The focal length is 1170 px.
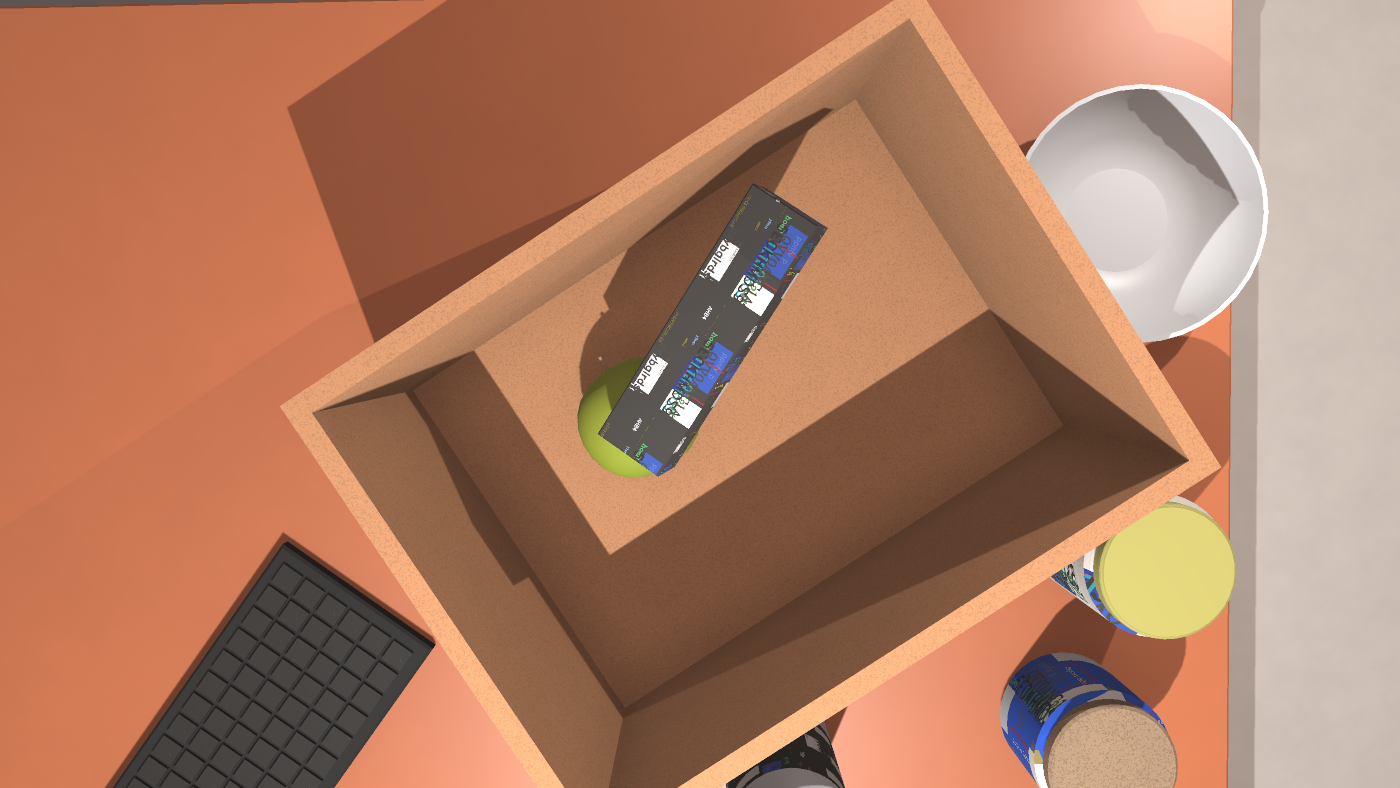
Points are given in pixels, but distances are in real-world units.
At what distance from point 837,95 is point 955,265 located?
0.543 ft

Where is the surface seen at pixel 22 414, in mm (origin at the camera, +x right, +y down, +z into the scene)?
(-486, 15, 843)

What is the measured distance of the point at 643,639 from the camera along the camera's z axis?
2.784ft

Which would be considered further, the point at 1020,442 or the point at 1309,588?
the point at 1309,588

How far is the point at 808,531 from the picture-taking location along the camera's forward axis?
844 millimetres

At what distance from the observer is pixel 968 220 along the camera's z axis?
2.434 feet

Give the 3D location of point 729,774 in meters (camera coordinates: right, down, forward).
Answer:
(0.016, 0.205, 0.633)

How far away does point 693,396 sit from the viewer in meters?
0.702

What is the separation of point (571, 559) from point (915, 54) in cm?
42.3

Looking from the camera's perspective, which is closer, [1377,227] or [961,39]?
[961,39]

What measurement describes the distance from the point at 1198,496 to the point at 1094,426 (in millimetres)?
143

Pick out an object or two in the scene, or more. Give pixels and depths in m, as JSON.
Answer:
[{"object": "jar", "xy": [1084, 727], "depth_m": 0.739}, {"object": "bowl", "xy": [1157, 201], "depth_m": 0.829}]

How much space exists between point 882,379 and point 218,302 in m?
0.477

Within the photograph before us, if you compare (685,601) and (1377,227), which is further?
(1377,227)

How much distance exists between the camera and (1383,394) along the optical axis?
176.4cm

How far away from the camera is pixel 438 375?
32.99 inches

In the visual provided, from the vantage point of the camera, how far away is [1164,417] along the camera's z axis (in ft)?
2.038

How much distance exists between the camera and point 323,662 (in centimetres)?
83.6
